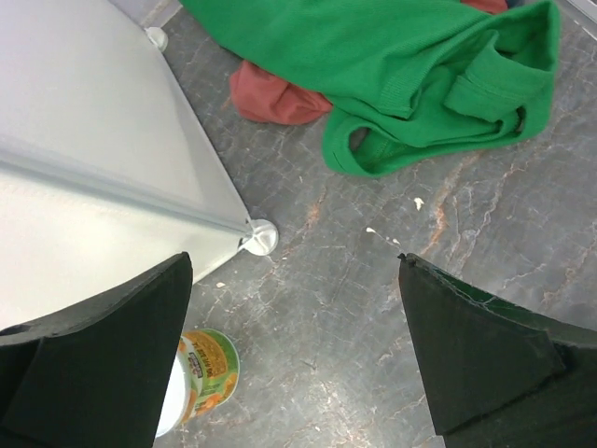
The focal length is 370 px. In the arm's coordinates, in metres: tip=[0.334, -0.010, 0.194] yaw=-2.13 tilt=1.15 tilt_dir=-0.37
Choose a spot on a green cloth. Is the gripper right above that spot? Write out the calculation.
Green cloth: at (442, 77)
Going straight down, the gripper lands at: (375, 288)
Error right in the picture ≈ 0.069 m
Error up in the picture ≈ 0.161 m
Picture right, in the arm's axes = (cos(yaw), sin(yaw)) = (cos(-2.13), sin(-2.13)) = (-0.531, -0.848)
Picture up, in the arm's axes = (-sin(yaw), cos(yaw)) = (0.848, -0.531)
Move = error right × picture right + error up × picture up = 0.069 × (-0.531, -0.848) + 0.161 × (0.848, -0.531) = (0.100, -0.144) m
Goal = tip + move = (0.334, -0.010) + (0.100, -0.144) = (0.434, -0.154) m
Length of the move = √(0.100² + (-0.144)²) = 0.175 m
Lined up (within 0.02 m)? 0.175 ≥ 0.02, so no
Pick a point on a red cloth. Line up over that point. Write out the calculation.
Red cloth: at (264, 98)
Going straight down, the gripper lands at: (375, 288)
Error right in the picture ≈ -0.087 m
Error up in the picture ≈ 0.175 m
Picture right, in the arm's axes = (cos(yaw), sin(yaw)) = (cos(-2.13), sin(-2.13)) = (-0.531, -0.848)
Picture up, in the arm's axes = (-sin(yaw), cos(yaw)) = (0.848, -0.531)
Move = error right × picture right + error up × picture up = -0.087 × (-0.531, -0.848) + 0.175 × (0.848, -0.531) = (0.195, -0.019) m
Goal = tip + move = (0.334, -0.010) + (0.195, -0.019) = (0.529, -0.029) m
Length of the move = √(0.195² + (-0.019)²) = 0.196 m
Already lined up (within 0.02 m)? 0.196 ≥ 0.02, so no
